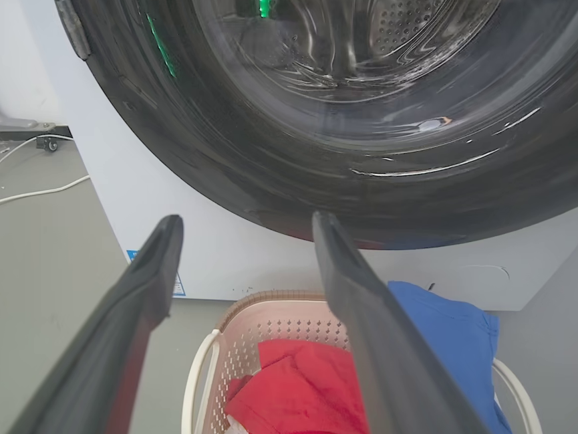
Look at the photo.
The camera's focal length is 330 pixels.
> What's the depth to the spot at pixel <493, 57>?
12.0 in
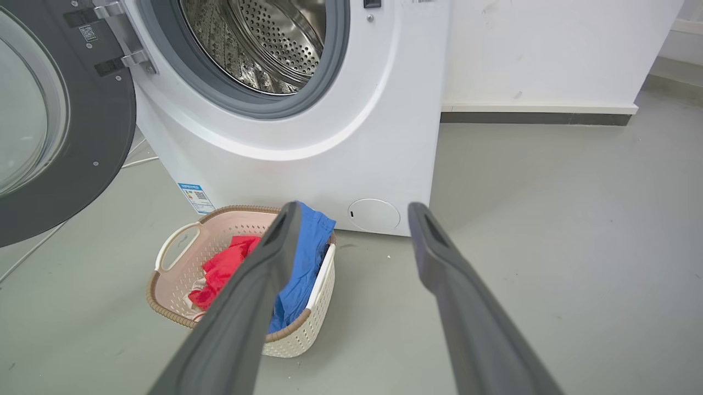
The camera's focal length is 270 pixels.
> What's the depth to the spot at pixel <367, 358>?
18.5 in
